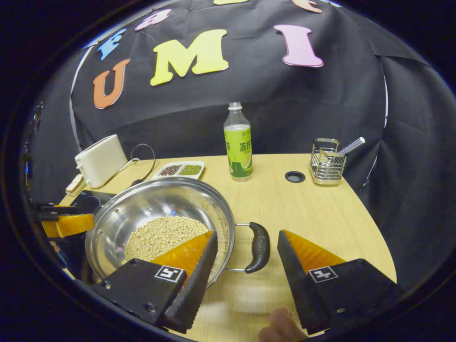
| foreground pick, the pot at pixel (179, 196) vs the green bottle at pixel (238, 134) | pot |
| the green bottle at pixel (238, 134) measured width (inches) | 2.3 |
